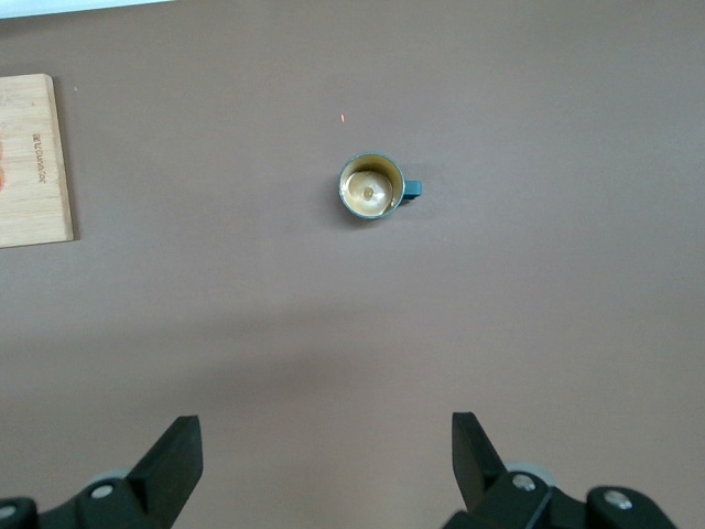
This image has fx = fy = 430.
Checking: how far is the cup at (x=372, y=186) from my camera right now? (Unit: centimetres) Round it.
62 cm.
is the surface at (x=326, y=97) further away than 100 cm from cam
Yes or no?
No.
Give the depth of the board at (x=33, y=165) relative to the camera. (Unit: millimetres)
616 mm.
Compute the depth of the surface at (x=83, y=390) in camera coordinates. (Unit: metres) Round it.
0.64 m.
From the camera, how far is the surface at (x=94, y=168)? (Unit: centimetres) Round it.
62 cm.
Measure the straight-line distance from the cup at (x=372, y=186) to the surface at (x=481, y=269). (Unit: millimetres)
200 mm.
